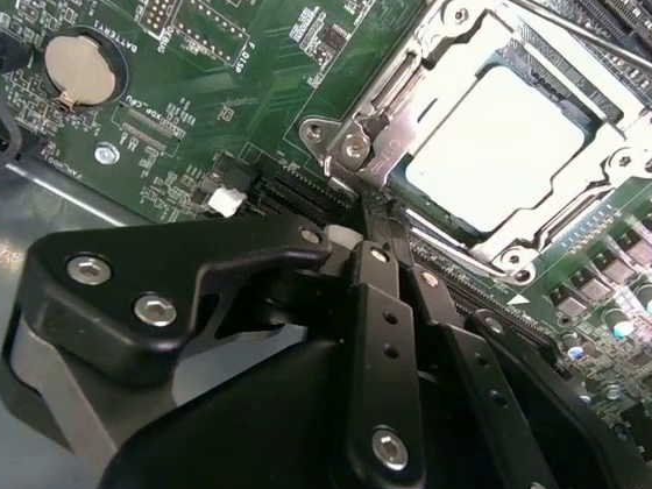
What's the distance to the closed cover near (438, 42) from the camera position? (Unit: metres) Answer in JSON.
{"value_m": 0.125}

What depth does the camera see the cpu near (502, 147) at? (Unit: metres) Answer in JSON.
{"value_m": 0.137}

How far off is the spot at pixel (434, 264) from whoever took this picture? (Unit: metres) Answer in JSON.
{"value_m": 0.170}

